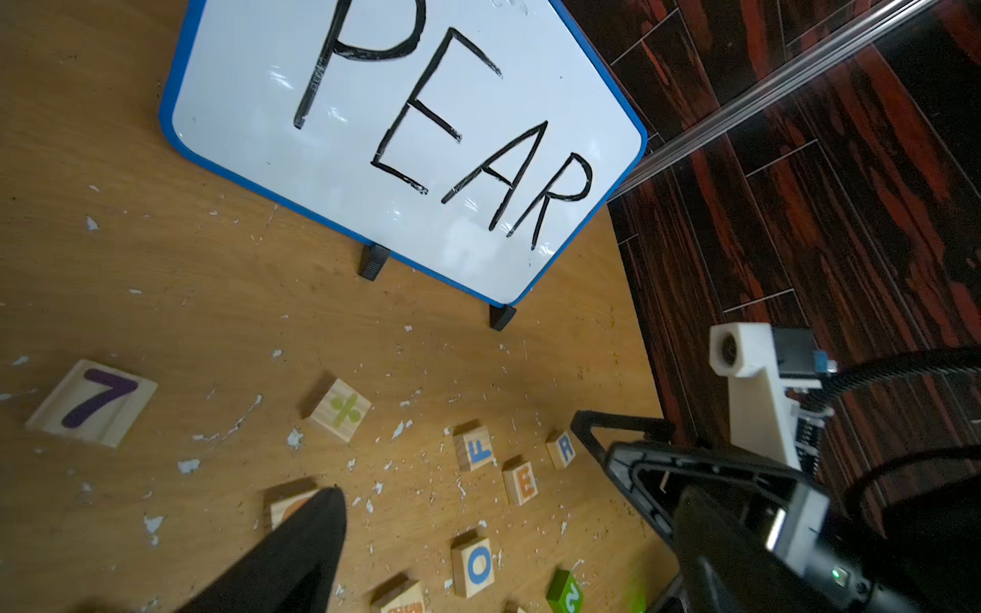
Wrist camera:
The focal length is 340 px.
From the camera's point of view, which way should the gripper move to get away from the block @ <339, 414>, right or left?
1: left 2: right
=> 2
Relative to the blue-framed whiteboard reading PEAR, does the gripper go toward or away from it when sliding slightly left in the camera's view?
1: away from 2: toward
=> 2
